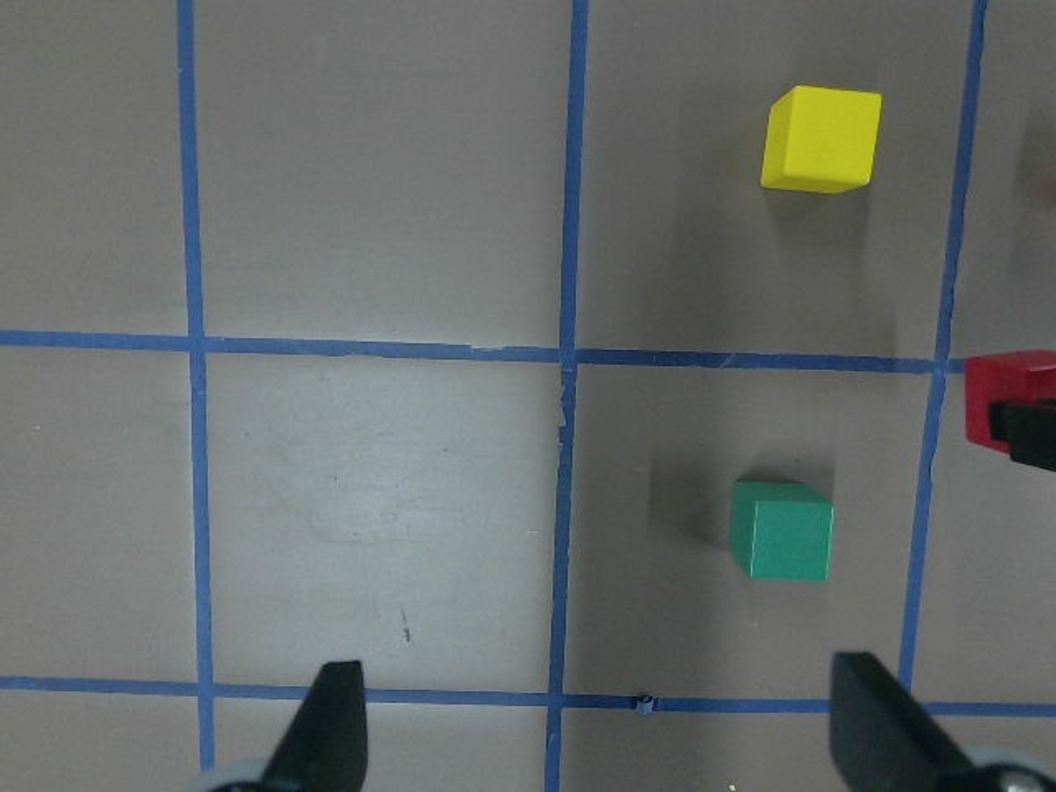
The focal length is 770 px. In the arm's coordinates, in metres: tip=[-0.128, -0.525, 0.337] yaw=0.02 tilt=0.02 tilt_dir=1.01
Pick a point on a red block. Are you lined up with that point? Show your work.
Red block: at (1013, 375)
Going straight down, the gripper lands at: (550, 436)
Error right in the picture: about 0.254 m
Error up in the picture: about 0.039 m
Picture right, in the arm's axes = (cos(yaw), sin(yaw)) = (cos(0.02), sin(0.02)) = (1.000, 0.020)
Picture up, in the arm's axes = (-sin(yaw), cos(yaw)) = (-0.020, 1.000)
Move = error right * picture right + error up * picture up = 0.254 * (1.000, 0.020) + 0.039 * (-0.020, 1.000) = (0.253, 0.044) m
New position = tip + move = (-0.128, -0.525) + (0.253, 0.044) = (0.125, -0.481) m
Length of the move = sqrt(0.253^2 + 0.044^2) = 0.257 m
Lined up (within 0.02 m)? 0.257 >= 0.02, so no
